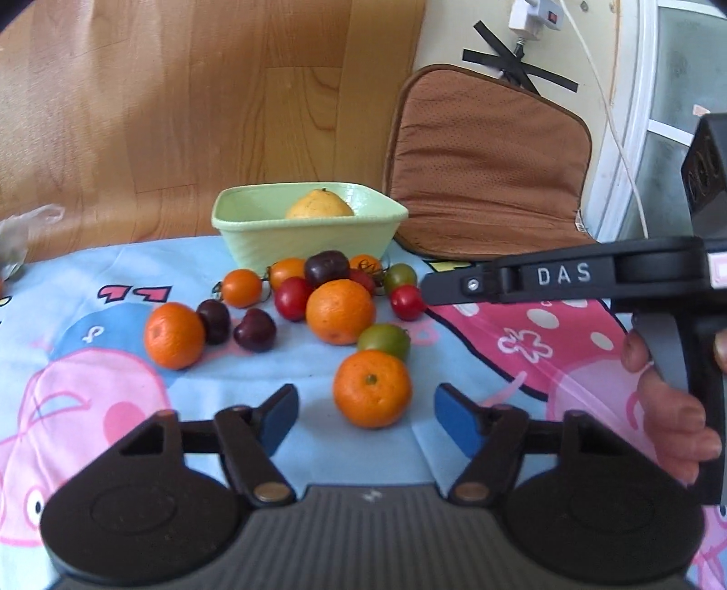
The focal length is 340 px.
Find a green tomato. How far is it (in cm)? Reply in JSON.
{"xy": [390, 339], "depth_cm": 17.8}
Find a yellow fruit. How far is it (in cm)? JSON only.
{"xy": [321, 201], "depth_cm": 27.0}
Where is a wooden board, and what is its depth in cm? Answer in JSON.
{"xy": [137, 109], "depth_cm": 27.2}
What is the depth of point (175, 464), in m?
0.06
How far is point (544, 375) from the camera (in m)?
0.20
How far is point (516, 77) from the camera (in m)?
0.37
